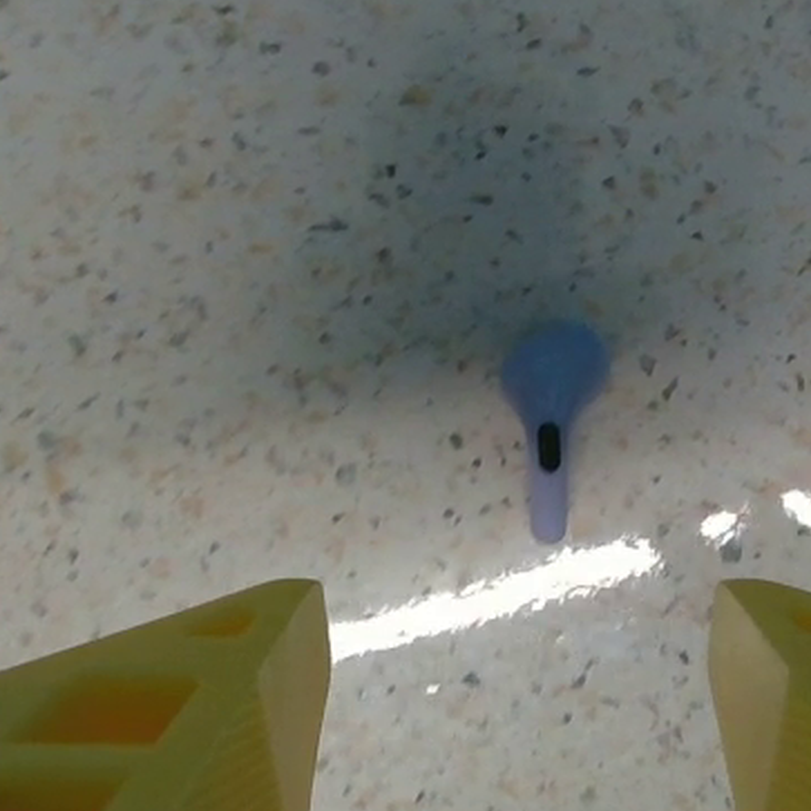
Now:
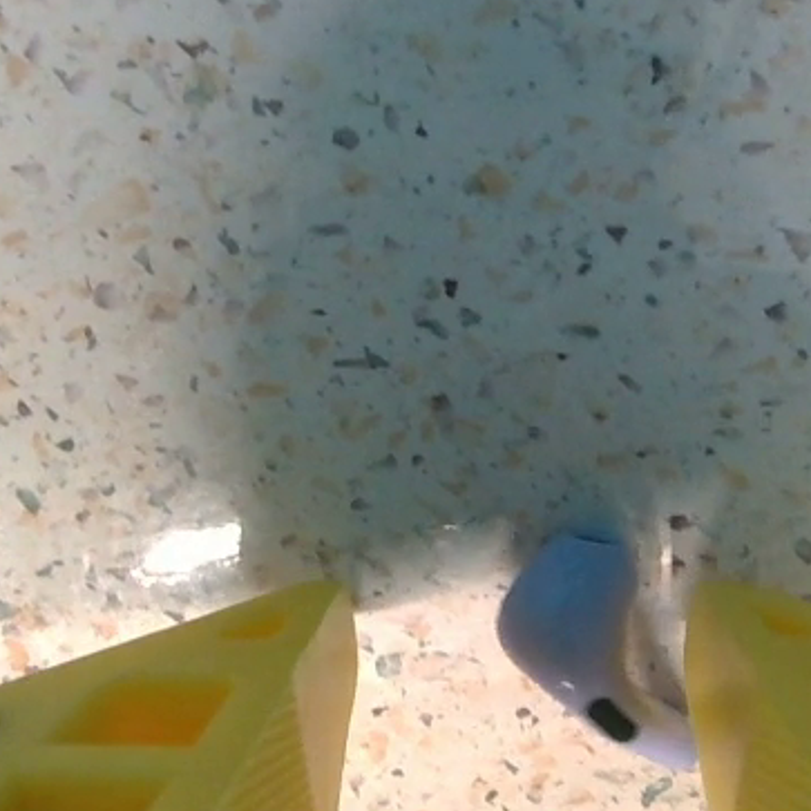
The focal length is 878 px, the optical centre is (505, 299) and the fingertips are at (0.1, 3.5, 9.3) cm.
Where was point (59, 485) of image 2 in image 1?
[102, 332]
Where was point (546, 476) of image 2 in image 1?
[459, 310]
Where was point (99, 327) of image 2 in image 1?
[143, 205]
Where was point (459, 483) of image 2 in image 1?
[397, 318]
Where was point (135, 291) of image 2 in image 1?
[170, 178]
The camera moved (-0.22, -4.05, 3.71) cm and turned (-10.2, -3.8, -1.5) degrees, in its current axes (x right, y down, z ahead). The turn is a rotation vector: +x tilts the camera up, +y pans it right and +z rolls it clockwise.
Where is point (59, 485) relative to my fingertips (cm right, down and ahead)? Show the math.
Match in image 1: (102, 332)
Lens distortion: small
With the camera's turn undone = (102, 332) rotated by (10.2, 3.8, 1.5) degrees = (168, 166)
Parallax in y = 166 - 485 = -319 px
Pixels from centre = 166 - 299 = -133 px
Depth = (focal length * move down - pixels from centre * move ahead) / parallax = (878 * (-4.05) - (-133) * 3.71) / (-319) = (-3555.9 - (-493.43)) / (-319) = -3062.47 / (-319) = 9.6 cm
Right of the camera = (x - centre x) * depth / focal length = (59 - 505) * 9.6 / 878 = -4.9 cm
Down from the camera = (y - centre y) * depth / focal length = (485 - 299) * 9.6 / 878 = 2.0 cm
Offset = (right, down, depth) - fingertips = (-4.9, 2.0, 9.6) - (0.1, 3.5, 9.3) = (-5.0, -1.5, 0.3) cm
Between the fingers? no
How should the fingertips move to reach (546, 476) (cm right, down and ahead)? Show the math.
Match in image 1: (459, 310)
Lens distortion: small
With the camera's turn undone = (459, 310) rotated by (10.2, 3.8, 1.5) degrees = (519, 152)
Parallax in y = 152 - 476 = -324 px
Pixels from centre = 152 - 299 = -147 px
Depth = (focal length * move down - pixels from centre * move ahead) / parallax = (878 * (-4.05) - (-147) * 3.71) / (-324) = (-3555.9 - (-545.37)) / (-324) = -3010.53 / (-324) = 9.3 cm
Right of the camera = (x - centre x) * depth / focal length = (546 - 505) * 9.3 / 878 = 0.4 cm
Down from the camera = (y - centre y) * depth / focal length = (476 - 299) * 9.3 / 878 = 1.9 cm
Offset = (right, down, depth) - fingertips = (0.4, 1.9, 9.3) - (0.1, 3.5, 9.3) = (0.3, -1.6, 0.0) cm
Between the fingers? maybe
